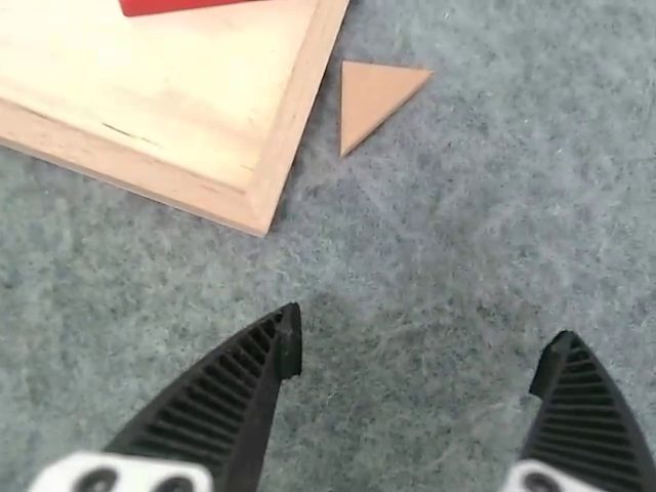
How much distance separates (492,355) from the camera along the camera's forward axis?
0.174 m

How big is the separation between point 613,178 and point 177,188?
0.179 metres

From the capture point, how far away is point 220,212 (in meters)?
0.146

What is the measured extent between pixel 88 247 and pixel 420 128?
12.4cm

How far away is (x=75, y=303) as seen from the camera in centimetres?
13.8

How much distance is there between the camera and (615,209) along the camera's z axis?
0.654 feet

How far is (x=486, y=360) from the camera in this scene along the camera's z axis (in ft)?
0.567

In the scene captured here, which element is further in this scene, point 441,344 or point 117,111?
point 441,344

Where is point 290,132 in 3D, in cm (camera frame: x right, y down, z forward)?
(-1.6, -3.8, 15.6)

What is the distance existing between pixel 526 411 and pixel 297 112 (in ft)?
0.452

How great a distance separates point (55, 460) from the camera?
13.1 cm

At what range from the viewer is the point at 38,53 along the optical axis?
0.143 meters

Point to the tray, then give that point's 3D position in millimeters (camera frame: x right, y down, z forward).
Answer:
[298,112], at (-14, -46, 158)

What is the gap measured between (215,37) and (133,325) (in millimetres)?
100

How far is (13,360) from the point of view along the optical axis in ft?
0.432

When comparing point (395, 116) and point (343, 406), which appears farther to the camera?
point (395, 116)

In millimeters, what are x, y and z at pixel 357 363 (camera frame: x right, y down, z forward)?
(6, 40, 160)

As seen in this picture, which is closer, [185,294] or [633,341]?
[185,294]
